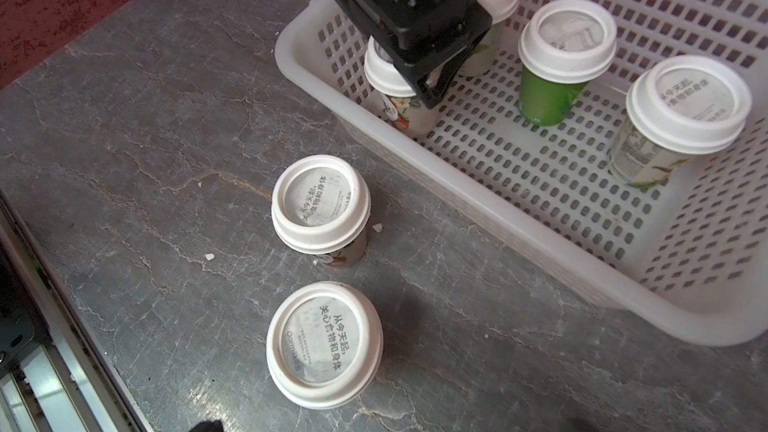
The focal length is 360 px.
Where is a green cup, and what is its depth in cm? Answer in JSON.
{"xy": [548, 99], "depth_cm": 30.5}
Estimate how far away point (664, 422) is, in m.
0.24
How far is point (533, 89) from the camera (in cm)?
30.6
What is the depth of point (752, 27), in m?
0.27
